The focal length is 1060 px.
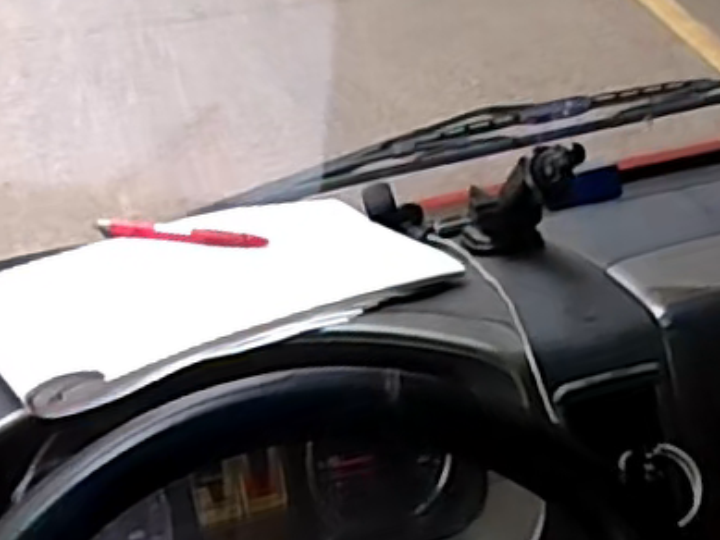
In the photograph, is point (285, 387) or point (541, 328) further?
point (541, 328)

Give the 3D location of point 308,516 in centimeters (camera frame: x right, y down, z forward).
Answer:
(-3.6, 17.6, 75.8)

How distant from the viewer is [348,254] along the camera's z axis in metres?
0.791

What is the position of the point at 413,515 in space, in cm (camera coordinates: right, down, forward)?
(3.8, 17.4, 75.2)

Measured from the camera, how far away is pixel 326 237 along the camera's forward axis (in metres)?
0.818

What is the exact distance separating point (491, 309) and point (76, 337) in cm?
26.8

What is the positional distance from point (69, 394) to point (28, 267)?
18.9cm

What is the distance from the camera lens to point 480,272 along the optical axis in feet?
2.519

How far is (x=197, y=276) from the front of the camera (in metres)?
0.768

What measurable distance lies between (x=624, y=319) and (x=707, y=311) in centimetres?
5.6

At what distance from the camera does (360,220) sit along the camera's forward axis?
848 millimetres

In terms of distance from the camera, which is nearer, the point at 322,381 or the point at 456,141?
the point at 322,381

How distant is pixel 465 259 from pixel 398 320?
4.64 inches

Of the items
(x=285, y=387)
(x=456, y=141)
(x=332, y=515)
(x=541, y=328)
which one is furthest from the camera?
(x=456, y=141)

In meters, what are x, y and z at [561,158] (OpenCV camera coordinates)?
(0.134, -0.074, 0.695)

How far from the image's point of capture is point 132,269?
0.780 m

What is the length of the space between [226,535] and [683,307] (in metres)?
0.353

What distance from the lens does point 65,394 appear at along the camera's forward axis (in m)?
0.619

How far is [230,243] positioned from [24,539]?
1.113 feet

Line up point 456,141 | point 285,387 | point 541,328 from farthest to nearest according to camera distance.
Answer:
point 456,141 → point 541,328 → point 285,387

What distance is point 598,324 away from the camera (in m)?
0.692

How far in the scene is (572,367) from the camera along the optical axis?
0.675 meters

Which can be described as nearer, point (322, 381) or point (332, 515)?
point (322, 381)
